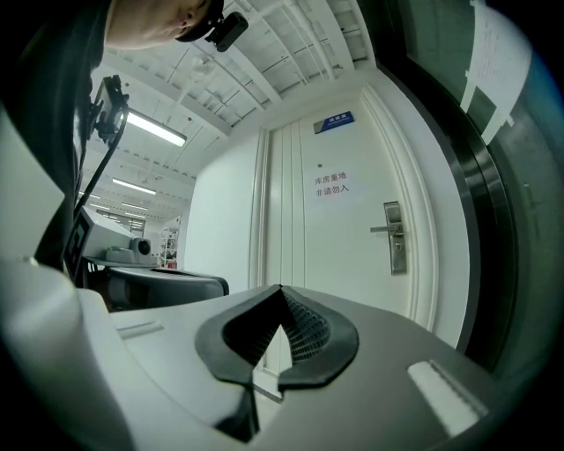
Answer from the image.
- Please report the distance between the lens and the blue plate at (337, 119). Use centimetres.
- It's roughly 78.2 centimetres from the lens.
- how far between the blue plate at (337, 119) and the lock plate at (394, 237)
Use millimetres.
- About 864 millimetres apart.
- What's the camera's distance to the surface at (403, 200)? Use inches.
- It's about 19.3 inches away.
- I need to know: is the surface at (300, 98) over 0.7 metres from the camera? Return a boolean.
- True
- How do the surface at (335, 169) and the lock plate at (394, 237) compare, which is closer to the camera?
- It's the lock plate at (394, 237).
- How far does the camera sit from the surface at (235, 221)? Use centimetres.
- 105.9 centimetres from the camera.
